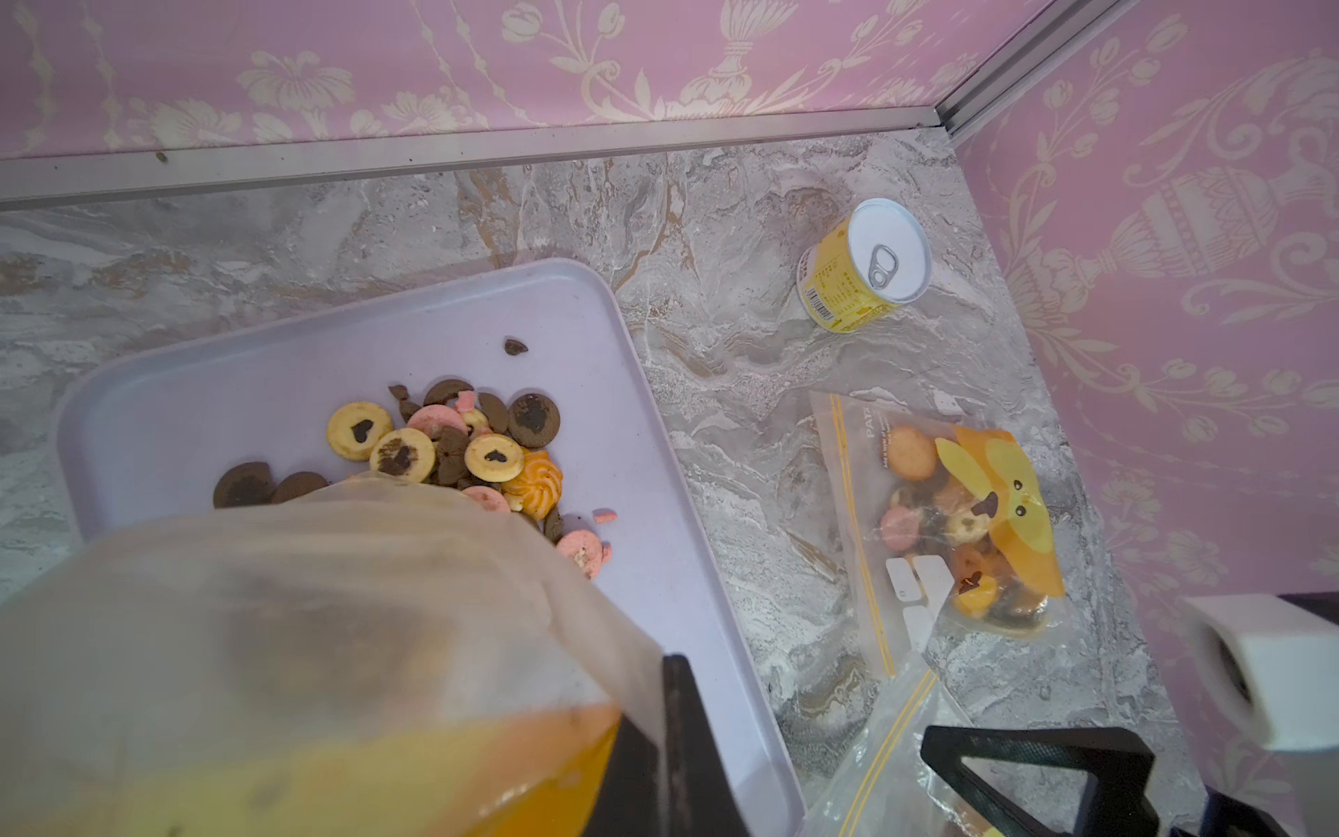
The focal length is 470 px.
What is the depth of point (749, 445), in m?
0.336
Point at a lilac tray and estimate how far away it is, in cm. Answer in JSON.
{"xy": [192, 408], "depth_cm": 22.8}
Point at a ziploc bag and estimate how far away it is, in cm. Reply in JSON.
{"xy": [941, 507], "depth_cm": 35.2}
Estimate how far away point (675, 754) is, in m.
0.068
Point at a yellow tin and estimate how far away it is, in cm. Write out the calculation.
Location: (862, 271)
Edges: (831, 232), (897, 306)
Size in pixels = √((897 − 831)² + (306 − 232)²) = 99 px
Real size ≈ 6.7 cm
Depth = focal length × real size / size in pixels = 470 × 6.7 / 99 = 31.8 cm
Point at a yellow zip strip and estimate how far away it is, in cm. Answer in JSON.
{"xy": [839, 423], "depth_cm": 34.9}
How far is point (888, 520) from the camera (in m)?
0.340
